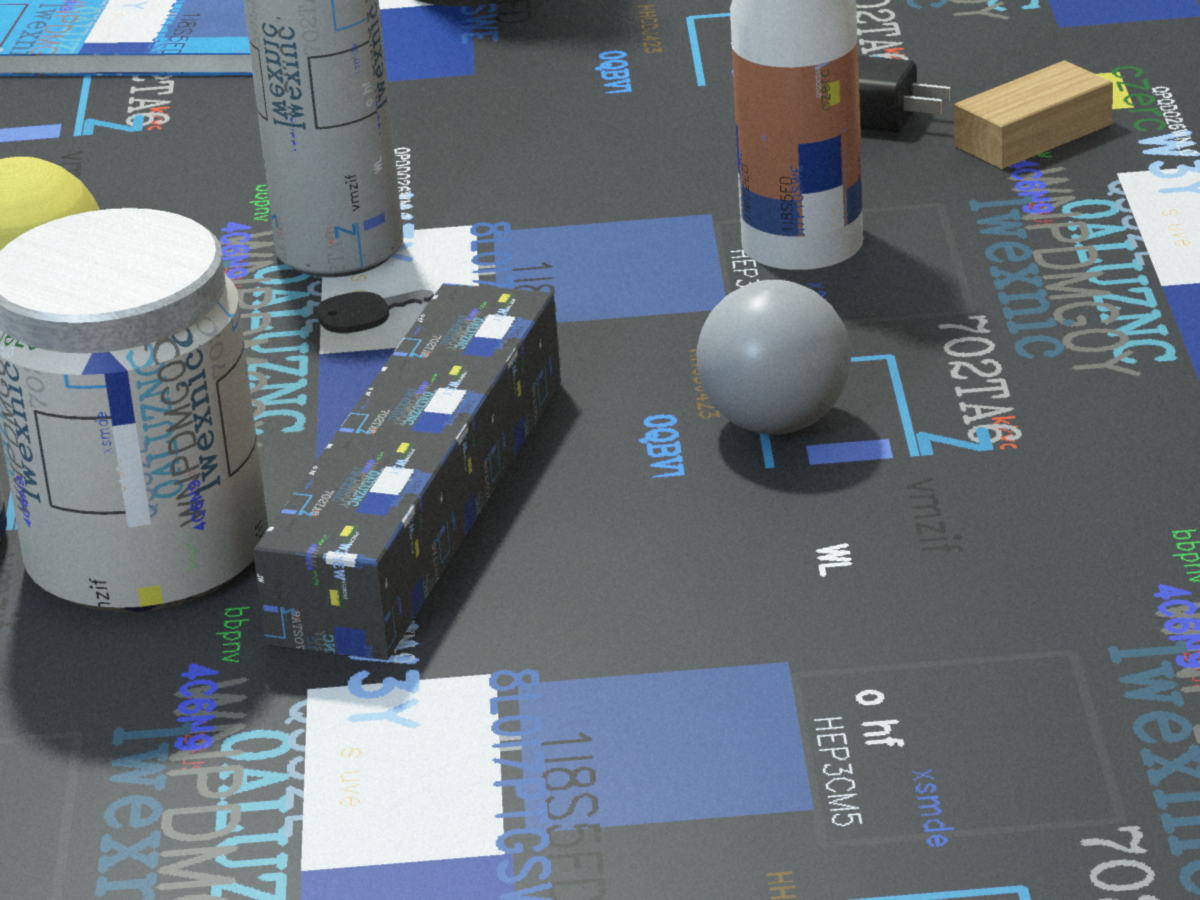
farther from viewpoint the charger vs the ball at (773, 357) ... charger
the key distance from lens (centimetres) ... 141
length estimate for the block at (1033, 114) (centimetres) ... 7
